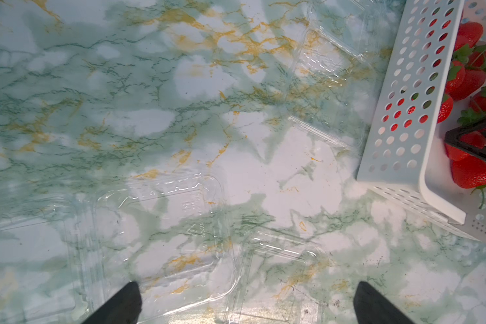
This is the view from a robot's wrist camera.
does the red strawberry @ column 475, row 77 fall within 300 mm of gripper tips -> No
How far would my fingertips travel in a straight line to get to the white perforated basket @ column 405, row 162, in mm? -> 200
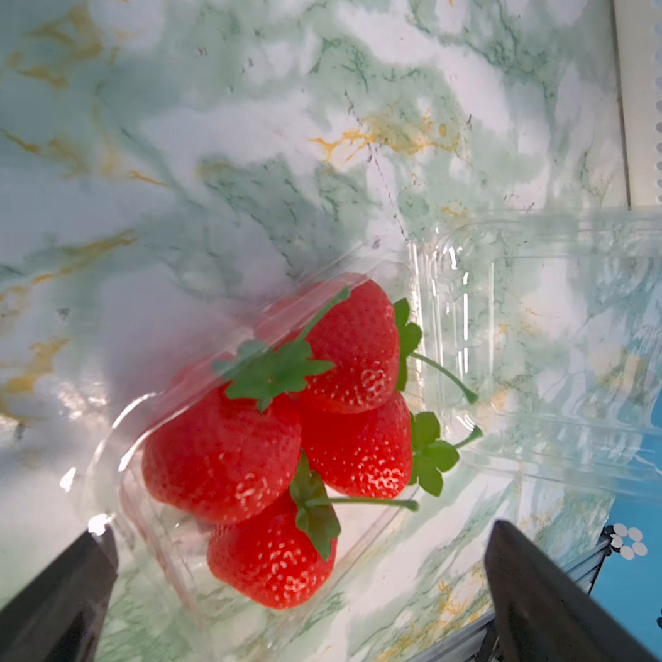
does the red strawberry @ column 354, row 336 fall within 130 mm of gripper tips -> Yes
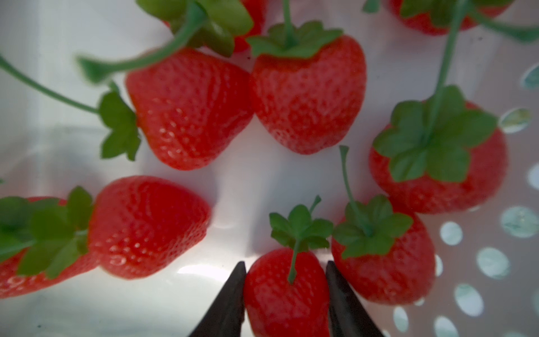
does the red strawberry @ column 150, row 218 fall within 100 mm of gripper tips -> Yes
